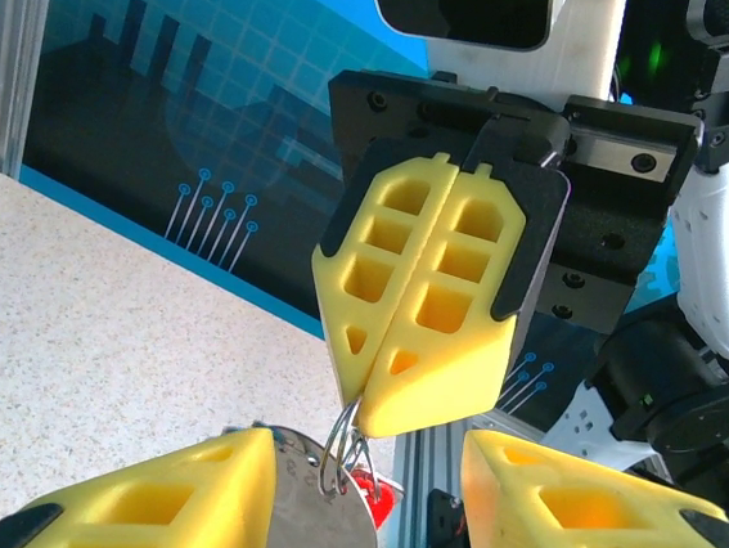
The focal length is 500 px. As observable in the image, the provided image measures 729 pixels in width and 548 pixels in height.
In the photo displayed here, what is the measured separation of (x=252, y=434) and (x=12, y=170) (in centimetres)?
81.7

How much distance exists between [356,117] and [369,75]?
0.013 m

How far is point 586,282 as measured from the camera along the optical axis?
0.499 feet

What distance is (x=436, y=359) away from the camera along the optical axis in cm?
10.5

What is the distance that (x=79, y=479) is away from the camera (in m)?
0.469

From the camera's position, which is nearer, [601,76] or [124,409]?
[601,76]

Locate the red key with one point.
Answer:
[377, 498]

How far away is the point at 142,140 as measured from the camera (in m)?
0.693

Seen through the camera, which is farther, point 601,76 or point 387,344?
point 601,76

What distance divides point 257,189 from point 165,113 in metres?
0.157

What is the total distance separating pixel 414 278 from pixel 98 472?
49.6cm

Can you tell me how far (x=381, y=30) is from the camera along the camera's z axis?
578mm

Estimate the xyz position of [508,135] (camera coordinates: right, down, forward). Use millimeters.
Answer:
(36, -35, 126)

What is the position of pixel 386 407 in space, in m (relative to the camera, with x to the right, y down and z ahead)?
(0.005, 0.028, 0.105)

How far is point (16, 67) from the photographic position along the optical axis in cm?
63.2

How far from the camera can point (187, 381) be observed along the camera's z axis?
606 mm

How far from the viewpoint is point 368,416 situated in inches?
4.13

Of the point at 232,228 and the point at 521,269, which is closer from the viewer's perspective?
the point at 521,269
